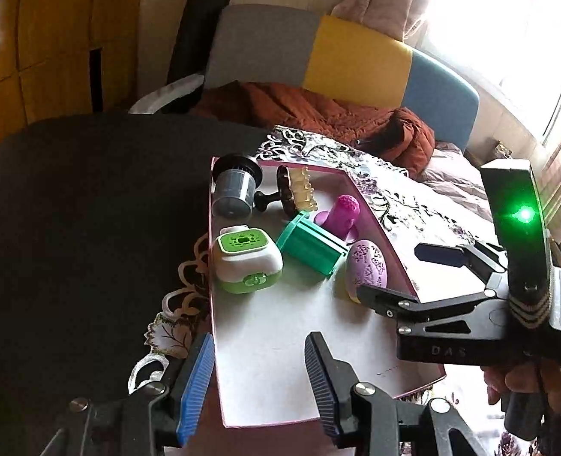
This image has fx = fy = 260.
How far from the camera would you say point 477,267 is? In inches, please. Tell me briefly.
About 6.8 inches from the camera.
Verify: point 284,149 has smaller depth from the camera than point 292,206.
no
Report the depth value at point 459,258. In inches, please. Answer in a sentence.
The depth is 7.8 inches.
